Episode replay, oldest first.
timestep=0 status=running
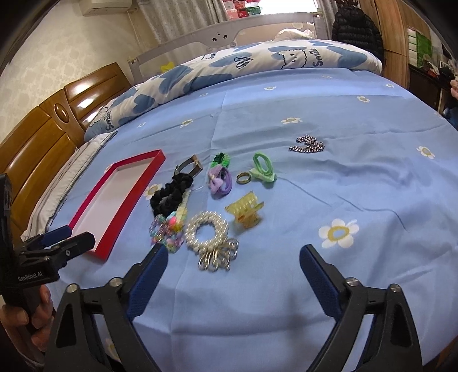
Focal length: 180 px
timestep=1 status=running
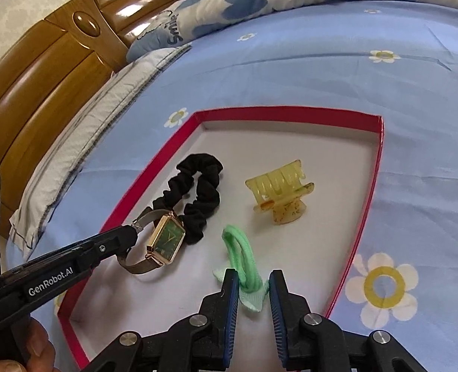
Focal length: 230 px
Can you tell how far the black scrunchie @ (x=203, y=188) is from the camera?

187mm

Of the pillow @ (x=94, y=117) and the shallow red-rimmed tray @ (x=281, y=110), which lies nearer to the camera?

the shallow red-rimmed tray

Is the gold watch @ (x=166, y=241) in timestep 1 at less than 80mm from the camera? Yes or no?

no

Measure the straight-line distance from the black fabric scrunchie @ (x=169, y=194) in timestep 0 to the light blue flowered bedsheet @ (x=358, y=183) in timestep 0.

291mm

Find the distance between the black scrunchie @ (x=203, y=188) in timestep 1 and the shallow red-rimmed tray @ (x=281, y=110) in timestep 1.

101mm

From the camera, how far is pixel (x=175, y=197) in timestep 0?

260mm

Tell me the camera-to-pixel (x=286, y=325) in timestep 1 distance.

68mm

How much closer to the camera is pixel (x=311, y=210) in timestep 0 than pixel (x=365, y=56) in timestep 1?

39mm

